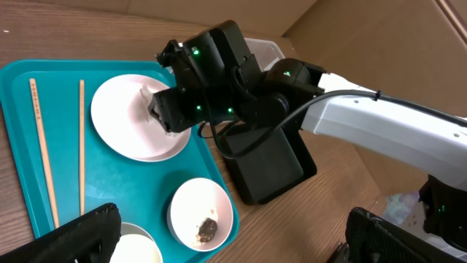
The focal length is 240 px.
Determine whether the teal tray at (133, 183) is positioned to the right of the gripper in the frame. Nope
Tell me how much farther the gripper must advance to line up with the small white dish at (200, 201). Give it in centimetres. About 27 cm
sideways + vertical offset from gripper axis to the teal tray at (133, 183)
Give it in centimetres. Left 17 cm, then down 18 cm
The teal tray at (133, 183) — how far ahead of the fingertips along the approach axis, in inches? About 10 in
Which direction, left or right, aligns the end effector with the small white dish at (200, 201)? Left
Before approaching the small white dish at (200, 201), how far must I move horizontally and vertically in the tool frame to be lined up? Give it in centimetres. Left 6 cm, then down 24 cm
